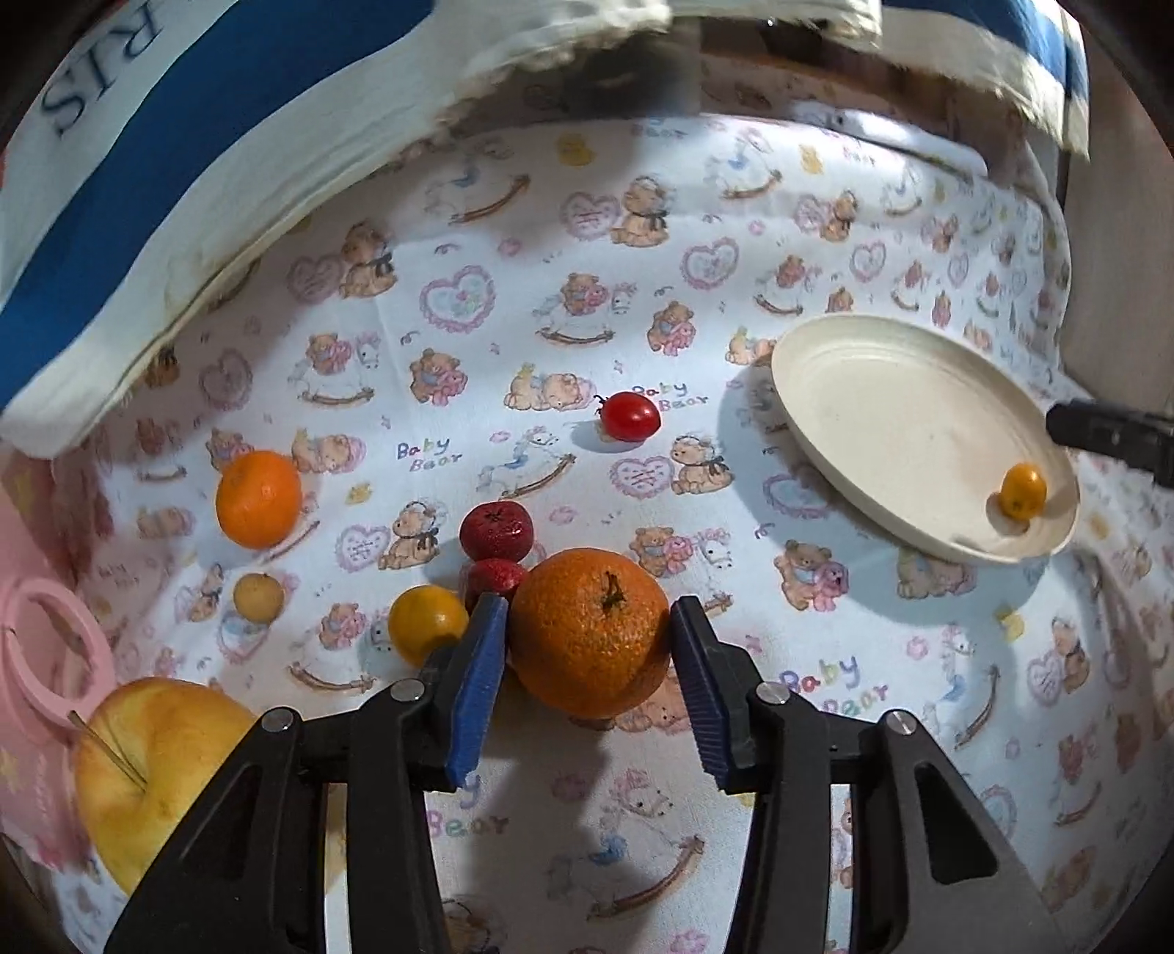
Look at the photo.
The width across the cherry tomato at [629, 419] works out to 2.7 cm.
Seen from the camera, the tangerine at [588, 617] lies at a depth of 10.7 cm.
